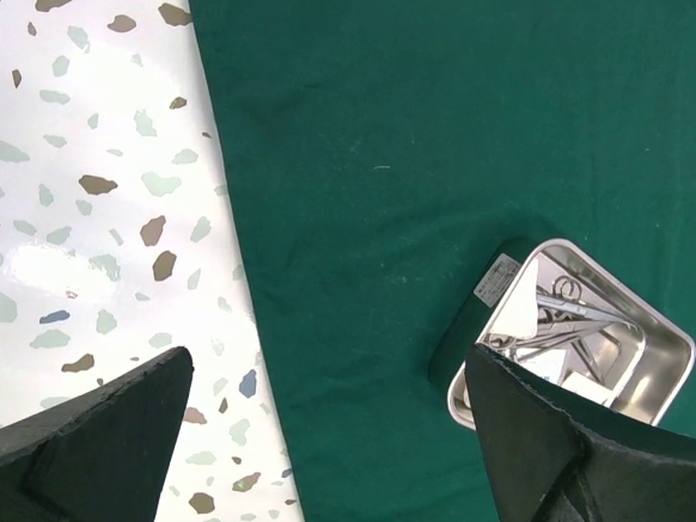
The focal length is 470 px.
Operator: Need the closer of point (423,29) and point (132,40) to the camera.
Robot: point (132,40)
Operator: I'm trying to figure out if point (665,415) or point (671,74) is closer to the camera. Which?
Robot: point (671,74)
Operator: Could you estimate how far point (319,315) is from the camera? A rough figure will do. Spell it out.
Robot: thirty-four centimetres
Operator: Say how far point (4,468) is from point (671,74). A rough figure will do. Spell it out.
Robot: fifty centimetres
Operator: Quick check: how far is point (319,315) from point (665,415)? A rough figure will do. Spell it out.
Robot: forty-two centimetres
